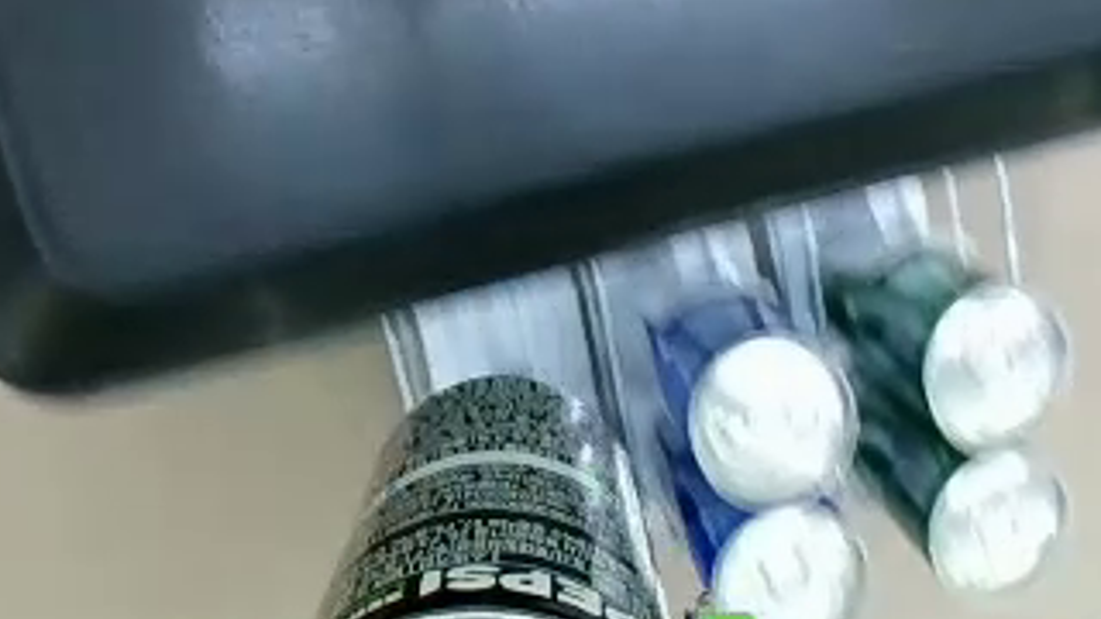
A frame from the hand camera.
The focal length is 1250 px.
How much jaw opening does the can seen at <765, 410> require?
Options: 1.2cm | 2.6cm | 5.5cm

5.5cm

